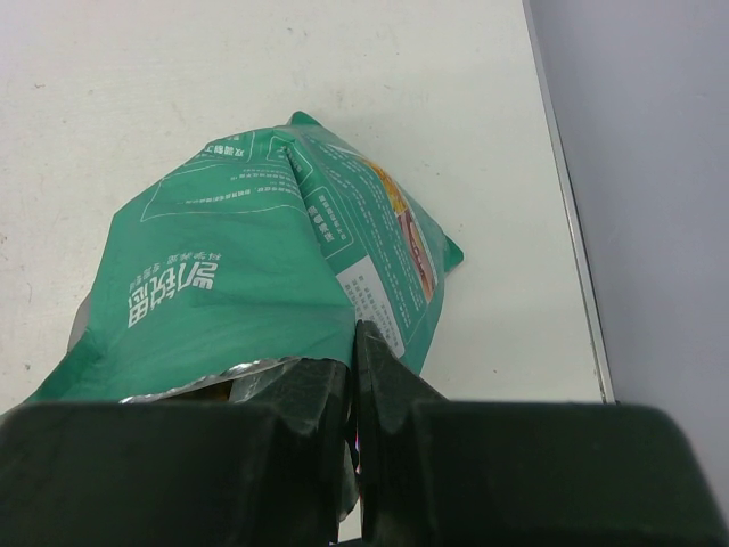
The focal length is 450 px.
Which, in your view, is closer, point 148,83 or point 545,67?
point 148,83

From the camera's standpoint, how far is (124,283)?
156 mm

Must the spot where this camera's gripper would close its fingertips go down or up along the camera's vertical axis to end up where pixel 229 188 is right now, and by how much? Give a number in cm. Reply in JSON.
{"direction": "up", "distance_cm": 5.2}

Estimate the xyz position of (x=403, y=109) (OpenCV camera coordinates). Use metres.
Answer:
(0.046, -0.177, 0.490)

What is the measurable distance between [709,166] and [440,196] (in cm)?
23.9

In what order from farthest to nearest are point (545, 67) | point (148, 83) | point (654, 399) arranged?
point (545, 67), point (654, 399), point (148, 83)

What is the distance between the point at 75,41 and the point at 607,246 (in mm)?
611

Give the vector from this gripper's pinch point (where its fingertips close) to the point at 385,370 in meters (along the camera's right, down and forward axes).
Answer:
(0.008, 0.003, -0.052)

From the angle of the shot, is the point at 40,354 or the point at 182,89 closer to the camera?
the point at 40,354

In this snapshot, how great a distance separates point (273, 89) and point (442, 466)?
495 mm

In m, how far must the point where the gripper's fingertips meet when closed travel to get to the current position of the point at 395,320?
0.054

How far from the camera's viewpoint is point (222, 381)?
0.116 meters

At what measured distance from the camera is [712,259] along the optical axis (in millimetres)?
396

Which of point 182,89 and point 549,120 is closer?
point 182,89

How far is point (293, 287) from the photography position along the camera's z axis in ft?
0.458

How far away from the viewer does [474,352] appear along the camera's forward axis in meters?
0.476

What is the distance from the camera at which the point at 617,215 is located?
0.491 m

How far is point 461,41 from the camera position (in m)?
0.507

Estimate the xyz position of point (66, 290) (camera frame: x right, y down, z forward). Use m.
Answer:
(-0.284, 0.017, 0.427)

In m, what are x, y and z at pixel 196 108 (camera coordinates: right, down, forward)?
(-0.171, -0.168, 0.459)

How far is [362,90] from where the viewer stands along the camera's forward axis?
485 mm

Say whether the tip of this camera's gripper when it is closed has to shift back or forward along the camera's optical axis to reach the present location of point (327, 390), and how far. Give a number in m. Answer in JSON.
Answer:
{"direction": "back", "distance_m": 0.063}

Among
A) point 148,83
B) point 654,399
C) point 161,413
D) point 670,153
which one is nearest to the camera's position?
point 161,413

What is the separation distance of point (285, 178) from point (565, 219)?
0.416m

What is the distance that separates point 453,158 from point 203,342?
422mm

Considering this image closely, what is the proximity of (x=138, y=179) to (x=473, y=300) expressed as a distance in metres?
0.366

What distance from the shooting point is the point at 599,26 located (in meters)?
0.464
